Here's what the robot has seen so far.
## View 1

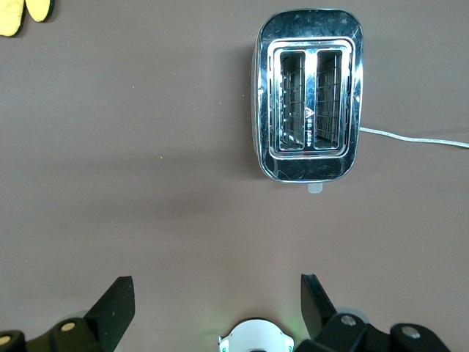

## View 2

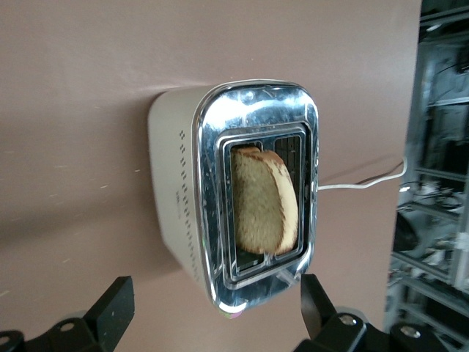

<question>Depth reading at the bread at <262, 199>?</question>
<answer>26.3 centimeters</answer>
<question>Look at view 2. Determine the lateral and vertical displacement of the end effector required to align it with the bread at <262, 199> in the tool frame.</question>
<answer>right by 3.6 centimeters; up by 2.7 centimeters</answer>
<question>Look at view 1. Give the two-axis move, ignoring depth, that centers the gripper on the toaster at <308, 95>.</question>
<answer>right by 11.6 centimeters; up by 14.7 centimeters</answer>
